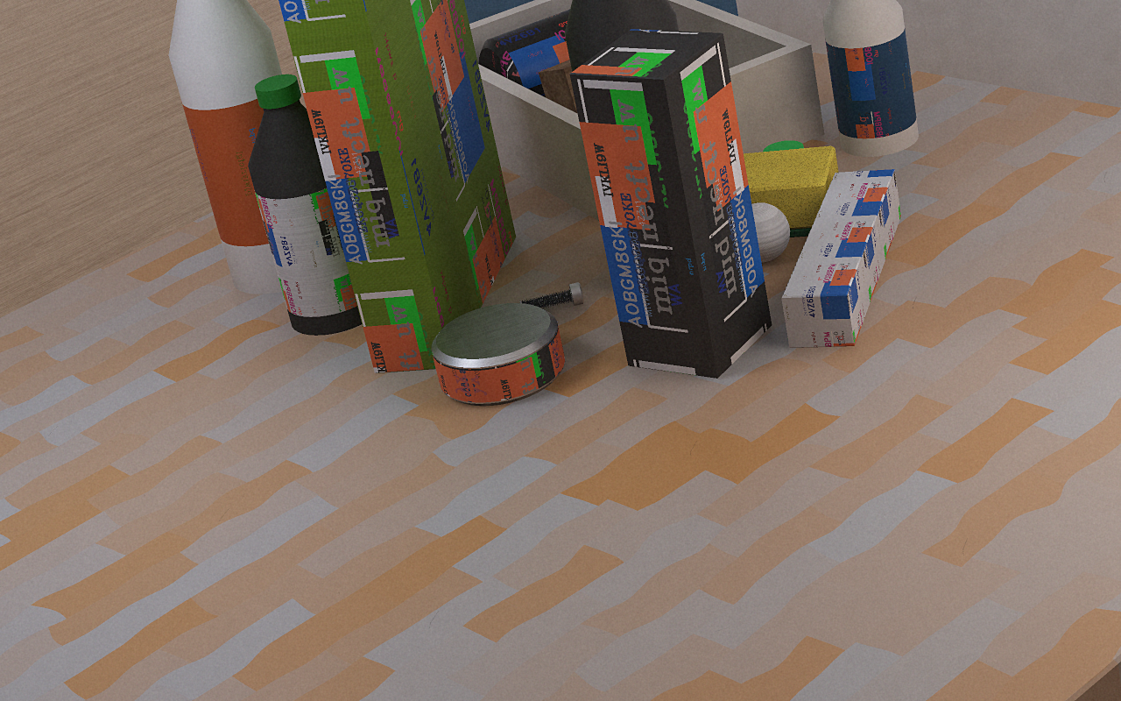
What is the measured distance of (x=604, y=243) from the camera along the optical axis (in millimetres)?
1485

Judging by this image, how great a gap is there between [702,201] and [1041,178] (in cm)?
33.4

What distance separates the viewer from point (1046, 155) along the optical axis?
1.693 metres

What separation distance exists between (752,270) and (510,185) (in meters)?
0.373

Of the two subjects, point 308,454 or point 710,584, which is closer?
point 710,584

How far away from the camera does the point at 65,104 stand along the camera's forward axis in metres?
4.923

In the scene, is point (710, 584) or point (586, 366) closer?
point (710, 584)

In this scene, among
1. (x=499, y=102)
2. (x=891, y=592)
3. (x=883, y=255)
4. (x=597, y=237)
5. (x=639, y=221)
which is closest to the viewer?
(x=891, y=592)

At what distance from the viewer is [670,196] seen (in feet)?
4.713

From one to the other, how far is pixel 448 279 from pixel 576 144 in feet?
0.652

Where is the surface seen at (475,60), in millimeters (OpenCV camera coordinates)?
(-61, -209, 1675)

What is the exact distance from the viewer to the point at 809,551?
129.2 cm

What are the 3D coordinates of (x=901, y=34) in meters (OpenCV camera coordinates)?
(0.252, -0.234, 1.720)

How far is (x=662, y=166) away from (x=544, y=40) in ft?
1.652

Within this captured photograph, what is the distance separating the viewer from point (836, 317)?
1.485 m

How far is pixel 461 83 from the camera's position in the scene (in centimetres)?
163.7

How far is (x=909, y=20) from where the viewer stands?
211.3 centimetres

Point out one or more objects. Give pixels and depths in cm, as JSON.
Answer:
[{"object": "bolt", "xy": [559, 297], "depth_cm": 161.6}, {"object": "can", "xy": [498, 354], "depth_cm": 150.0}]
